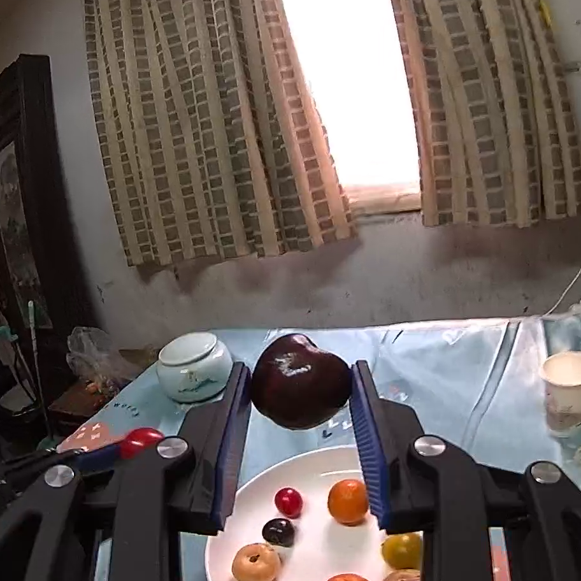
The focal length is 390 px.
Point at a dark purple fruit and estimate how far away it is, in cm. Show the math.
Pixel: (301, 390)
Opposite edges: (258, 359), (340, 411)
Apparent size = sqrt((340 - 258)^2 + (411 - 359)^2) = 97 px
Actual size ≈ 3.1 cm
Depth = focal length * actual size / apparent size = 390 * 3.1 / 97 = 12.5 cm
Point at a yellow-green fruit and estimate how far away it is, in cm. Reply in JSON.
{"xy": [401, 548], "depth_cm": 26.7}
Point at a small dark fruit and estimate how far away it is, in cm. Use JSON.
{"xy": [277, 532], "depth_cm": 32.1}
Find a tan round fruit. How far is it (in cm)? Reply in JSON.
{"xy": [256, 564], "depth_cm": 28.0}
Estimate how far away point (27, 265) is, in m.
1.47
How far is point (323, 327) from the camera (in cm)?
130.9
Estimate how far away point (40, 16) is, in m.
1.25
